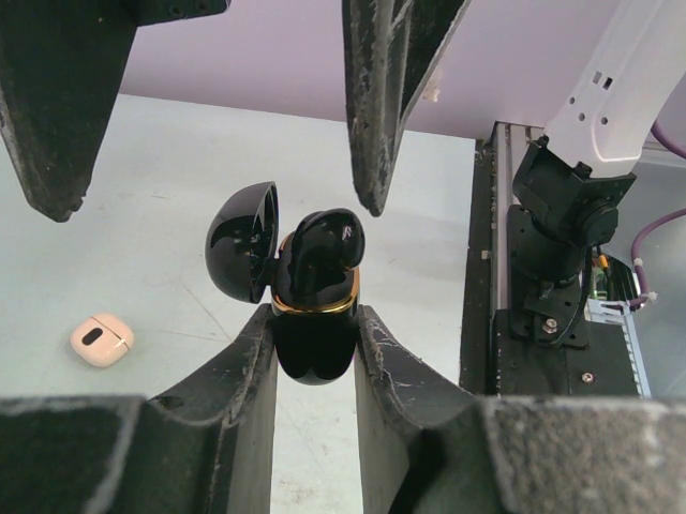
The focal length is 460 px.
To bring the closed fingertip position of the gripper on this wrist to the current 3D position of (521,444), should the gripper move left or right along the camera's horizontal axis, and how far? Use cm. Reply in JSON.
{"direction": "right", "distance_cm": 2.0}

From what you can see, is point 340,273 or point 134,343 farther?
point 134,343

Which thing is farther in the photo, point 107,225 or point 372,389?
point 107,225

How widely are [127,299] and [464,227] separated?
15.25 inches

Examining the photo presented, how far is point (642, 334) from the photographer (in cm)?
44.9

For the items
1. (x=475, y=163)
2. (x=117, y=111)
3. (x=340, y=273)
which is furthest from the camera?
(x=117, y=111)

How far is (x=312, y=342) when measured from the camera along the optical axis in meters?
0.11

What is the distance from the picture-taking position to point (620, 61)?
329mm

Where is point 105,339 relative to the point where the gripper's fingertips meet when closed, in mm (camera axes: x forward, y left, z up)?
(256, 206, -57)

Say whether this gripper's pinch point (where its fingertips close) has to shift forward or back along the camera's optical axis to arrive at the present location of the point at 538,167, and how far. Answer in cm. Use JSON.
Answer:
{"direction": "forward", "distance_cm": 26.0}

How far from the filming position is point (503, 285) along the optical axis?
48.5 cm

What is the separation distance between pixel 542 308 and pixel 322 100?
0.49 metres

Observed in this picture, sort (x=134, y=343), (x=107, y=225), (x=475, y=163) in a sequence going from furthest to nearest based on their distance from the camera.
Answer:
1. (x=475, y=163)
2. (x=107, y=225)
3. (x=134, y=343)

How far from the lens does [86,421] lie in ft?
0.11

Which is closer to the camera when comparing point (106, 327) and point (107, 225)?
point (106, 327)

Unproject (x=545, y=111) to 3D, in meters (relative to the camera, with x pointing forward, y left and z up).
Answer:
(0.699, -0.303, 0.218)

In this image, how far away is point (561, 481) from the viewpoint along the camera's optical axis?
0.103 ft

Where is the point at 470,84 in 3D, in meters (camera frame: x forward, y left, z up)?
(0.692, -0.189, 0.258)

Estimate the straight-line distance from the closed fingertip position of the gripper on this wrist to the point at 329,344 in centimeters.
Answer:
3.6

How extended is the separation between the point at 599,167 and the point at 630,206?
27.3 cm

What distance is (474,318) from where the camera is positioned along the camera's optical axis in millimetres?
467

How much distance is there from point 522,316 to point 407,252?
14.0 cm

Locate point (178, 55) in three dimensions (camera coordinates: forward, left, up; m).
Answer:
(0.756, 0.275, 0.337)

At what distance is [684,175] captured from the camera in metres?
0.64

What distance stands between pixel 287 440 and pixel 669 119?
0.68m

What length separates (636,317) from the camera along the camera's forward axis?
1.518 ft

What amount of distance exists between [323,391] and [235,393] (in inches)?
13.26
